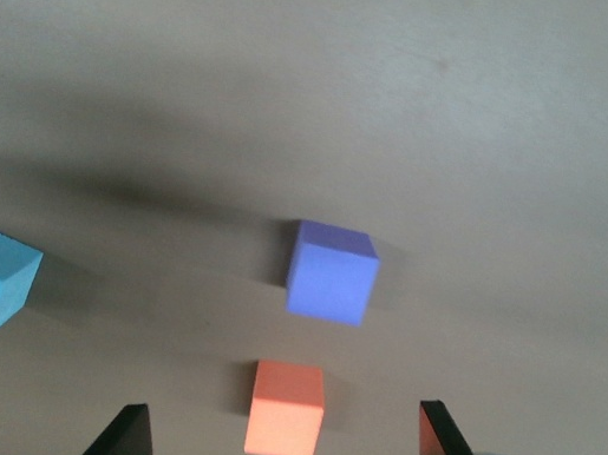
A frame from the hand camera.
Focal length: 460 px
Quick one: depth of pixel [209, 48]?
I'd estimate 0.358m.
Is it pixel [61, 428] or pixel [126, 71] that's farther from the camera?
That would be pixel [61, 428].
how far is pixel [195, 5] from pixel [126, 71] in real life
About 0.074m, straight-line.
